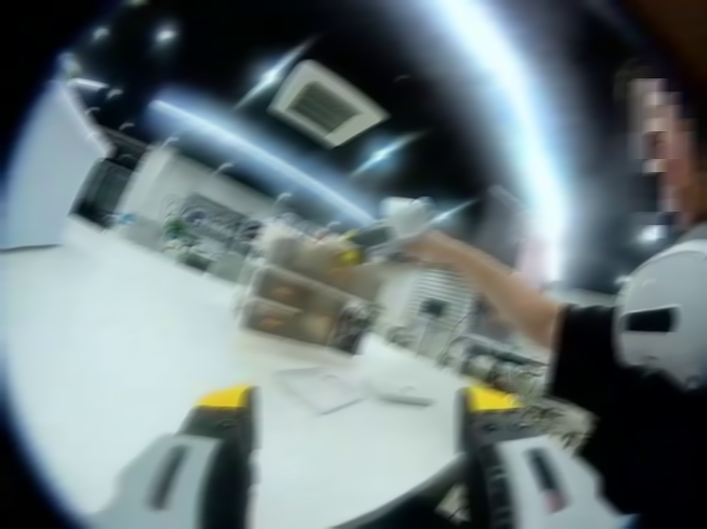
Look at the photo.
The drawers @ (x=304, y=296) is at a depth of 0.50m.
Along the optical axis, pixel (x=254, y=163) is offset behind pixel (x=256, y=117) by 1.37m.
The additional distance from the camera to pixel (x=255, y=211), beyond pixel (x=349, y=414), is 4.64m.
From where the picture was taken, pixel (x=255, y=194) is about 4.87m away.
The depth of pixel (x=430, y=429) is 0.27m.
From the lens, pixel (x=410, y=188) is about 3.22m away.
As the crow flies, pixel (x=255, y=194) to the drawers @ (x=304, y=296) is 5.35m.
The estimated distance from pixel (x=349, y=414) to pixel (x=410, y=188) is 3.42m.
